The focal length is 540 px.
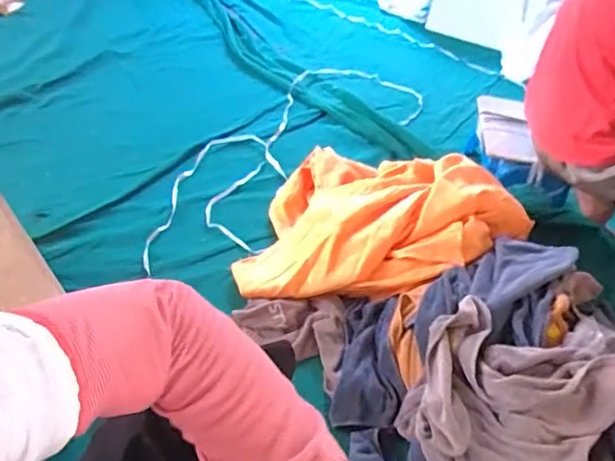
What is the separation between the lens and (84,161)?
53.45 inches

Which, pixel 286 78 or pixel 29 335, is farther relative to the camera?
pixel 286 78

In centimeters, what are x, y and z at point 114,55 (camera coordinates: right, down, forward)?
(-61.3, -55.5, 172.6)

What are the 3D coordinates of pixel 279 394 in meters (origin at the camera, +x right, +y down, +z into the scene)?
(-0.019, 0.111, 0.366)

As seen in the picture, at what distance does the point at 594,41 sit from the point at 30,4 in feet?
6.213

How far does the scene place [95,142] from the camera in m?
1.439

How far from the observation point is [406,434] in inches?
33.14

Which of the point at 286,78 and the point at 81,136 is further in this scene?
the point at 286,78

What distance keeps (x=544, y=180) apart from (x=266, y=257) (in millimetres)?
694

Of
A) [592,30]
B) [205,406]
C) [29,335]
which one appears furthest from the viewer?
[592,30]

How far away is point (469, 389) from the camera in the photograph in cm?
76.3

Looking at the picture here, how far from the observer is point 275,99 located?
1.626m

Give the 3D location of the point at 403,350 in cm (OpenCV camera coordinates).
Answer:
(16.3, 20.3, 91.6)

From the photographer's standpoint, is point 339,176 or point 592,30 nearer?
point 592,30

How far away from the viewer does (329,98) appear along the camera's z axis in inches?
64.69

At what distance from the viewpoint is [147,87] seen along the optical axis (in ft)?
5.413

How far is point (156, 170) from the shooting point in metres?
1.334

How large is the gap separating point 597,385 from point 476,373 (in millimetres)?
161

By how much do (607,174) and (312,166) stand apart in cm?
62.6

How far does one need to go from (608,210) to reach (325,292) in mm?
727

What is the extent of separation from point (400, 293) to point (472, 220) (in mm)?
196

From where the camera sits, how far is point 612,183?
3.626 feet

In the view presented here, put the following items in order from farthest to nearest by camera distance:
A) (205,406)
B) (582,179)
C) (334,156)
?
1. (334,156)
2. (582,179)
3. (205,406)
